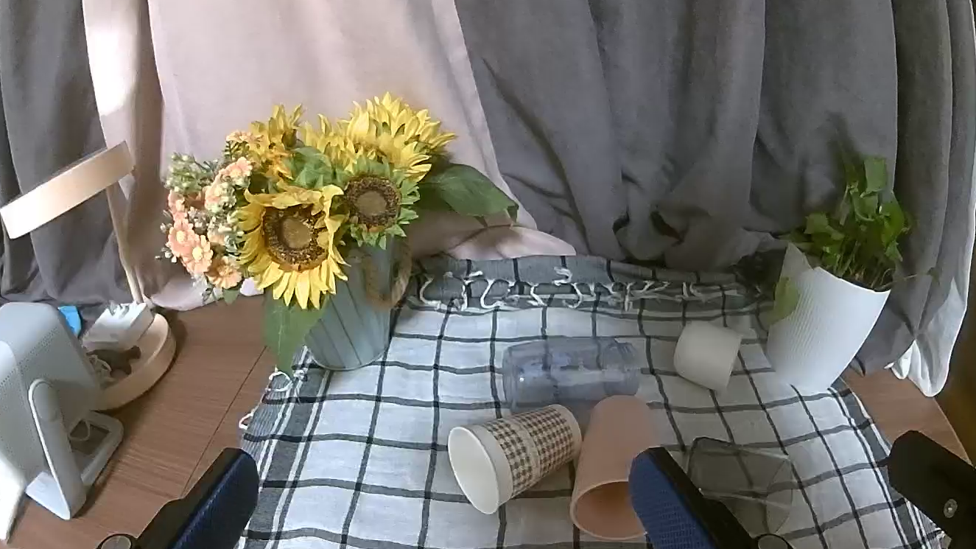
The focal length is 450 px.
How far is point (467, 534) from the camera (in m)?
0.325
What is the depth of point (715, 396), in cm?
41.7
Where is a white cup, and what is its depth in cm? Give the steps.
Pixel: (499, 455)
Edge pixels: (508, 416), (525, 490)
Size in pixels = sqrt((525 - 508)**2 + (490 - 416)**2) = 76 px
Actual size ~ 5.8 cm
Distance from the camera = focal length * actual size / size in pixels = 450 * 5.8 / 76 = 34.3 cm
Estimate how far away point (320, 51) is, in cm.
43.5
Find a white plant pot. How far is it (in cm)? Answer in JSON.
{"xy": [818, 339], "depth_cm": 36.1}
